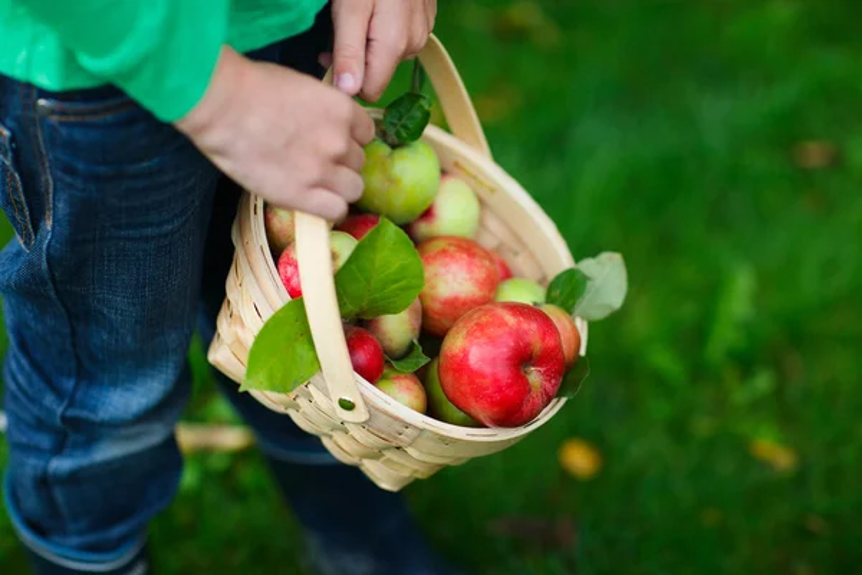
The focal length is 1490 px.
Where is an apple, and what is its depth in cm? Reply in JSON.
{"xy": [502, 362], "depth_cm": 86.3}
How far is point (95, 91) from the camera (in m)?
0.750
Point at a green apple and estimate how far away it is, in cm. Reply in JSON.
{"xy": [400, 180], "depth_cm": 95.1}
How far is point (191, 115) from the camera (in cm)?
74.3
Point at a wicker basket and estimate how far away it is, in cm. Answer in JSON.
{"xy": [377, 416], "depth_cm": 82.5}
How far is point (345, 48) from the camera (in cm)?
83.6
